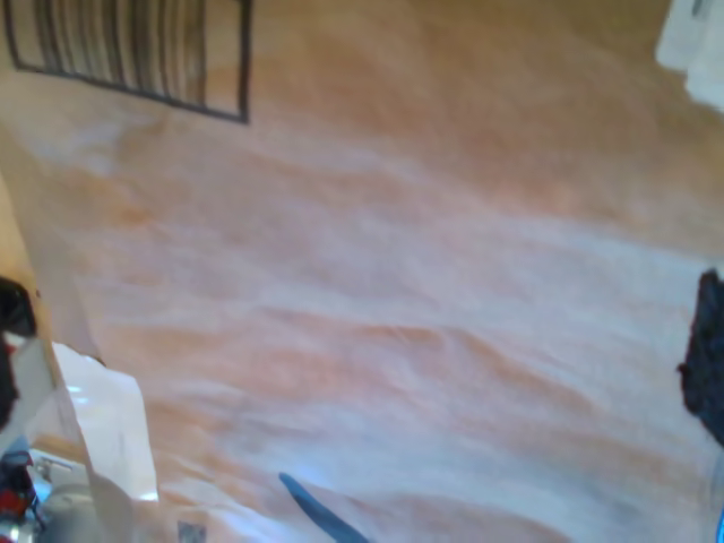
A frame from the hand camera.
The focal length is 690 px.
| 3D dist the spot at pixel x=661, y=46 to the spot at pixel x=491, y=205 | 2.5 inches |
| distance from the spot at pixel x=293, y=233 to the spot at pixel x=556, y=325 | 3.8 inches |
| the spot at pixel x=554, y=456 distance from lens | 11.0 inches |
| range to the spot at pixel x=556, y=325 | 9.2 inches |
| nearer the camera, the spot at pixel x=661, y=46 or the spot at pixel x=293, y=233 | the spot at pixel x=661, y=46 |
